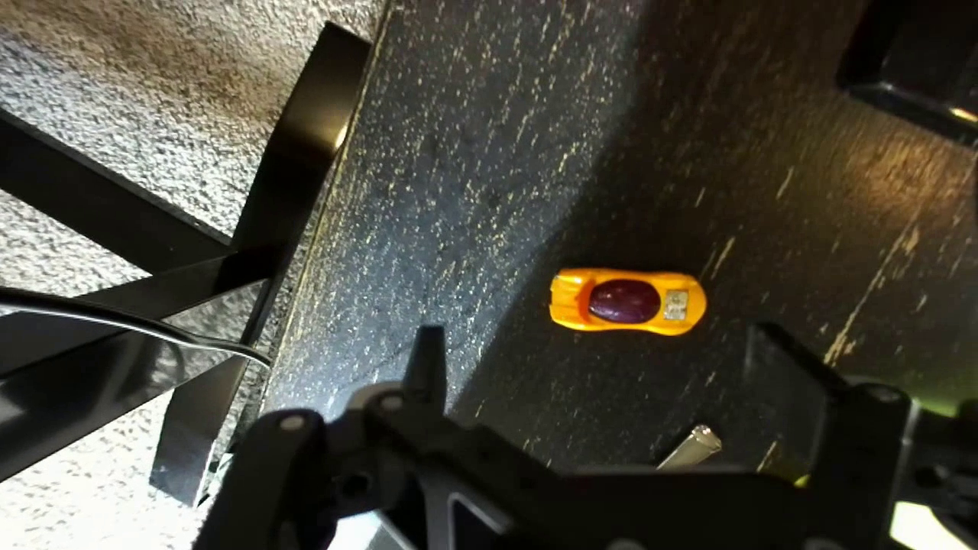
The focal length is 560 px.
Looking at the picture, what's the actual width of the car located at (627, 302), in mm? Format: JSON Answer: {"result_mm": 27}
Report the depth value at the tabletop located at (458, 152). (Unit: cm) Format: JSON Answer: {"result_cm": 28.0}
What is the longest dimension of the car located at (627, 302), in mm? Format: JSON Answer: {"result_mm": 74}
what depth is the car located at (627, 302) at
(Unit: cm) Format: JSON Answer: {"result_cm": 26.0}
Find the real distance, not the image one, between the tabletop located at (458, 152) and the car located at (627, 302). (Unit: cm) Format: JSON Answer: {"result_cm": 11.1}
